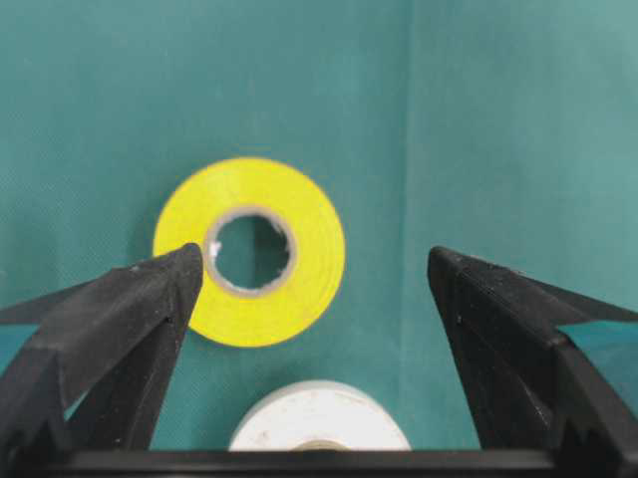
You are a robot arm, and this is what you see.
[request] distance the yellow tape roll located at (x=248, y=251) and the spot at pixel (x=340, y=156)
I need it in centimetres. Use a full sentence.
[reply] The direct distance between the yellow tape roll located at (x=248, y=251) and the spot at pixel (x=340, y=156) works out to 5.7 centimetres.
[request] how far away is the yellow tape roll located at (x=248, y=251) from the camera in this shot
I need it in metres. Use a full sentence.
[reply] The yellow tape roll located at (x=248, y=251) appears at a camera distance of 0.269 metres.
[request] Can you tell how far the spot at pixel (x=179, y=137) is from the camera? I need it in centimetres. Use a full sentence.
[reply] From where the picture was taken, the spot at pixel (x=179, y=137) is about 27.1 centimetres away.
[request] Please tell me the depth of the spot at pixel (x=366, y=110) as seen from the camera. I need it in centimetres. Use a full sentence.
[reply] Seen from the camera, the spot at pixel (x=366, y=110) lies at a depth of 27.7 centimetres.
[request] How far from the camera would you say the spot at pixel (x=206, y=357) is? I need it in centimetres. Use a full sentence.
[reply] The camera is separated from the spot at pixel (x=206, y=357) by 26.5 centimetres.
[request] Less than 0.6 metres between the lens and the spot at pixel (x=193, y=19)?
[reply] yes
